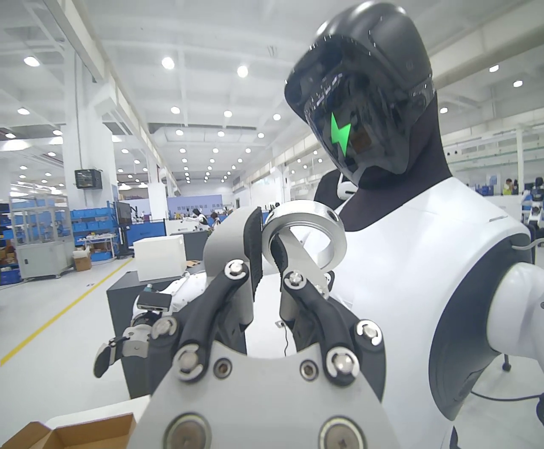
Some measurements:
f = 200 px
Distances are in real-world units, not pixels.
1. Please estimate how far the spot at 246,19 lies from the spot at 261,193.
roughly 467 centimeters
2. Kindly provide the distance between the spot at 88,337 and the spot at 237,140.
I get 680 centimeters.
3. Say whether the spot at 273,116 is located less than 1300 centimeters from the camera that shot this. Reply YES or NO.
YES
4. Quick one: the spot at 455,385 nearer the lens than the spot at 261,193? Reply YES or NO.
YES
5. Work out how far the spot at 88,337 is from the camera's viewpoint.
Somewhere near 222 centimeters.
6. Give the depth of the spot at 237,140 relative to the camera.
Approximately 730 centimeters.
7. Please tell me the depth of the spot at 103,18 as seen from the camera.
303 centimeters, roughly.
